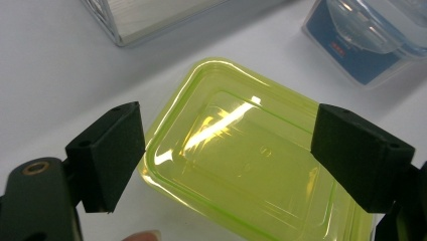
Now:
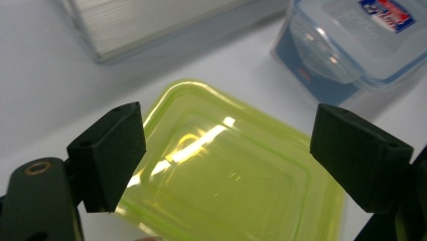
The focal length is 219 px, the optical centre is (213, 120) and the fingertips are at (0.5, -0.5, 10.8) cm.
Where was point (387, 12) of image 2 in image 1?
out of view
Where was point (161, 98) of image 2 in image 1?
[188, 78]
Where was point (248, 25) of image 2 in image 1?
[277, 2]
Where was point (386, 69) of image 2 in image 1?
out of view
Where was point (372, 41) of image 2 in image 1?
[415, 9]
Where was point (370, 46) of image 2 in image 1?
[414, 14]
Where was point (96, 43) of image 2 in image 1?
[117, 27]
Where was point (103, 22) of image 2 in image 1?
[123, 5]
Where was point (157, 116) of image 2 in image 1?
[185, 95]
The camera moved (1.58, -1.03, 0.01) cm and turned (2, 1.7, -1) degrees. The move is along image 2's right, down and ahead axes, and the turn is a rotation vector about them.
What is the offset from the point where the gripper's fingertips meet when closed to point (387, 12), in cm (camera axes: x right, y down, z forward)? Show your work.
In image 1: out of view, so can't triangulate
Depth ~ 22.5 cm
Right of the camera ~ 18.0 cm
Down from the camera ~ -11.3 cm
From the fingertips = (right, down, depth) - fingertips = (18.0, -11.3, 22.5) - (0.5, -0.5, 10.8) = (17.5, -10.8, 11.7) cm
If I closed now, would that point be between the fingertips? no
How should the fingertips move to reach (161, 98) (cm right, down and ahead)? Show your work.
In image 1: (188, 78)
Lens distortion: small
Corrected for the turn = (188, 78) rotated by (-2, -1.7, 1) degrees = (182, 85)
Disparity in x = 182 - 161 = 21 px
Pixels from centre = 182 - 213 = -31 px
Depth = (focal length * move right - pixels from centre * move ahead) / disparity = (219 * 1.58 - (-31) * 0.01) / 21 = (346.02 - (-0.31)) / 21 = 346.33 / 21 = 16.5 cm
Right of the camera = (x - centre x) * depth / focal length = (161 - 213) * 16.5 / 219 = -3.9 cm
Down from the camera = (y - centre y) * depth / focal length = (98 - 120) * 16.5 / 219 = -1.7 cm
From the fingertips = (right, down, depth) - fingertips = (-3.9, -1.7, 16.5) - (0.5, -0.5, 10.8) = (-4.4, -1.2, 5.7) cm
If I closed now, would that point be between the fingertips? no
